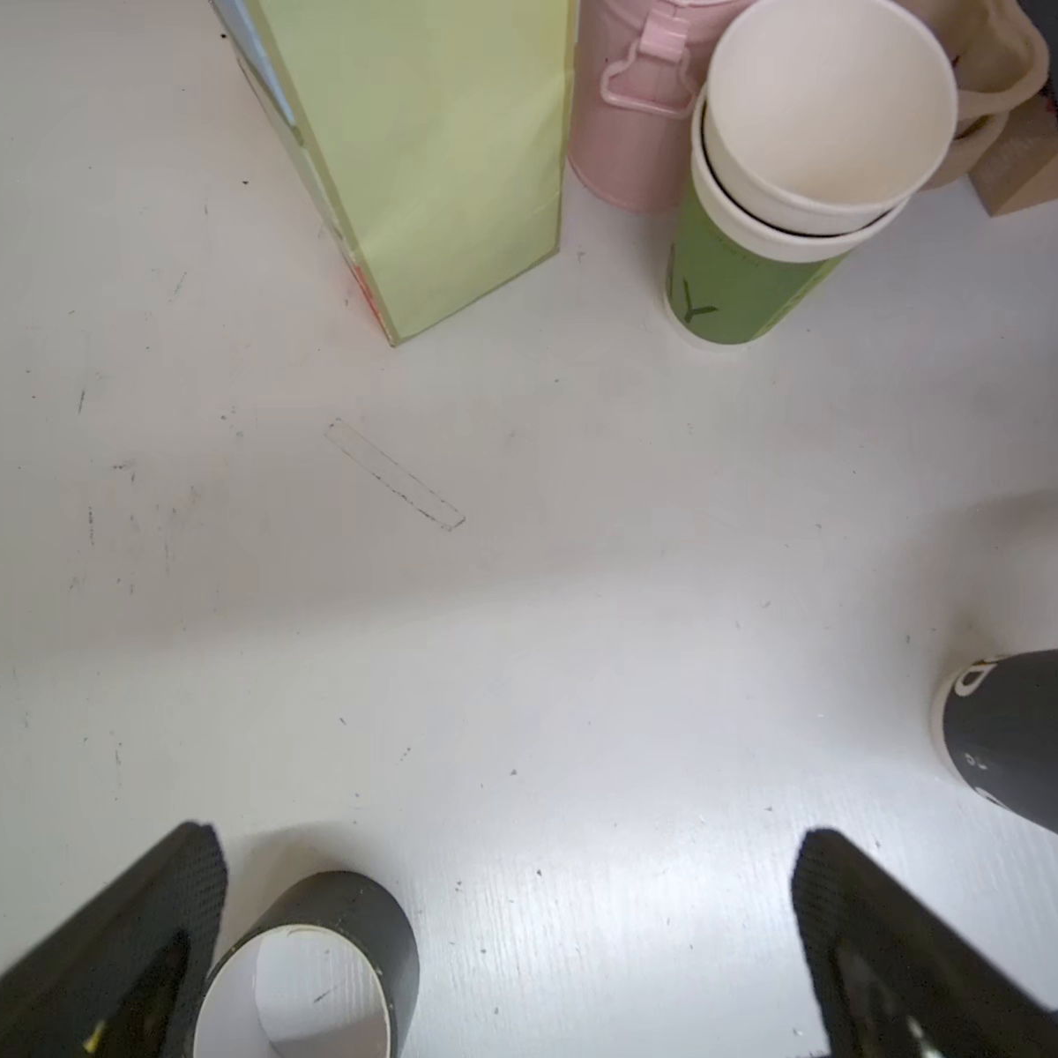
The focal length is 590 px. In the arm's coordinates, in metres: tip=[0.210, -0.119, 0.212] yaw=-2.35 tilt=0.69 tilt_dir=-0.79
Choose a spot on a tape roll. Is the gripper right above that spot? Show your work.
Tape roll: at (306, 972)
Where the gripper would land: (502, 738)
Offset right in the image ≈ -0.093 m
Offset up in the image ≈ -0.098 m
Image right, in the arm's axes = (cos(yaw), sin(yaw)) = (cos(-2.35), sin(-2.35)) = (-0.703, -0.711)
Image up, in the arm's axes = (-sin(yaw), cos(yaw)) = (0.711, -0.703)
Move = offset right × image right + offset up × image up = -0.093 × (-0.703, -0.711) + (-0.098) × (0.711, -0.703) = (-0.004, 0.135) m
New position = tip + move = (0.210, -0.119) + (-0.004, 0.135) = (0.206, 0.016) m
Distance to move = √((-0.004)² + 0.135²) = 0.135 m
Lined up (within 0.02 m)? 0.135 ≥ 0.02, so no
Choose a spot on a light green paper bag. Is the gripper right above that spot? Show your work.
Light green paper bag: at (427, 155)
Where the gripper would land: (502, 738)
Offset right in the image ≈ -0.028 m
Offset up in the image ≈ 0.211 m
Image right, in the arm's axes = (cos(yaw), sin(yaw)) = (cos(-2.35), sin(-2.35)) = (-0.703, -0.711)
Image up, in the arm's axes = (-sin(yaw), cos(yaw)) = (0.711, -0.703)
Move = offset right × image right + offset up × image up = -0.028 × (-0.703, -0.711) + 0.211 × (0.711, -0.703) = (0.170, -0.128) m
New position = tip + move = (0.210, -0.119) + (0.170, -0.128) = (0.380, -0.247) m
Distance to move = √(0.170² + (-0.128)²) = 0.213 m
Lined up (within 0.02 m)? 0.213 ≥ 0.02, so no
